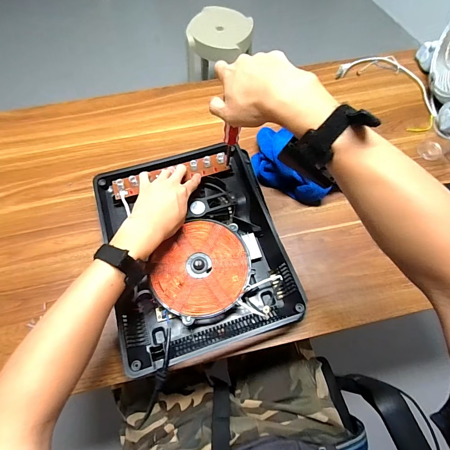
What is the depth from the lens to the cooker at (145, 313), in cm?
51.2
